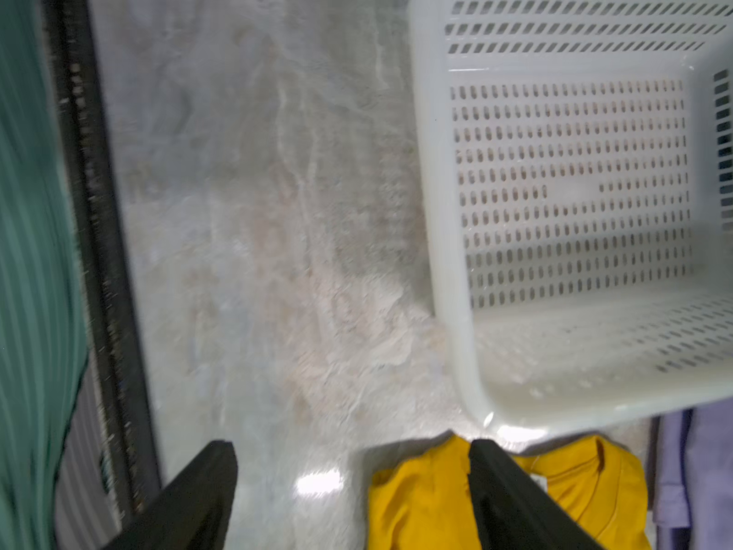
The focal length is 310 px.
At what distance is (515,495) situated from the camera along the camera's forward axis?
71mm

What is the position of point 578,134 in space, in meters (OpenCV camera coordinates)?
(0.183, -0.114, 0.276)

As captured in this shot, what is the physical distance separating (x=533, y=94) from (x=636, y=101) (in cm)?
9.5

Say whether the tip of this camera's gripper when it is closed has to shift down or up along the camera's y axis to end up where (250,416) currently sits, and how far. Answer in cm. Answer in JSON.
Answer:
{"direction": "down", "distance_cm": 4.8}

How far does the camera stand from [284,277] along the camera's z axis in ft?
0.75

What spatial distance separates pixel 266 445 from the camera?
0.750 feet

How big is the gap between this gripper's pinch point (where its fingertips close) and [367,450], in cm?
16.8

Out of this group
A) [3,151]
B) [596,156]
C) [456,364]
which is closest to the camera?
[456,364]

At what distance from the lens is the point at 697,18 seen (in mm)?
252

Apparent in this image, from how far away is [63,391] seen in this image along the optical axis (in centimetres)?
21.3

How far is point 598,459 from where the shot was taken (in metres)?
0.28

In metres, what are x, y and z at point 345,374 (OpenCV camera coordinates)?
(-0.017, 0.072, 0.238)

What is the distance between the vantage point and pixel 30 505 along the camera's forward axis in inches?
7.13

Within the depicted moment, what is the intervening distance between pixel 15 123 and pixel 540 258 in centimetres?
40.2

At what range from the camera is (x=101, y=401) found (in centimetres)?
21.4

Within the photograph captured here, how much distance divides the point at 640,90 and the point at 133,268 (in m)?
0.44

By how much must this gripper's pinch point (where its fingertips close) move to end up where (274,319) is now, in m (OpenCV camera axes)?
(-0.066, -0.019, 0.133)

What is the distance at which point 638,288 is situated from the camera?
28.7cm

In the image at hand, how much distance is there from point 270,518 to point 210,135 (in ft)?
0.89

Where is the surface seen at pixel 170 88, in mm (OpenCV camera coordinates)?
(-139, -124, 212)

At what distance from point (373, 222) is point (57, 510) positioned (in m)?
0.28

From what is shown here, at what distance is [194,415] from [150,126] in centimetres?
19.5

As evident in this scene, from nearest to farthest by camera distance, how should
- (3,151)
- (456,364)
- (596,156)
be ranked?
(456,364) → (3,151) → (596,156)

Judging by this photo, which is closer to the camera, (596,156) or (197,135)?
(197,135)

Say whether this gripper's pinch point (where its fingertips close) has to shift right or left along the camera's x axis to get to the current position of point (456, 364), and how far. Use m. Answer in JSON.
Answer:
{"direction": "right", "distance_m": 0.046}

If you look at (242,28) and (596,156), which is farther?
(596,156)
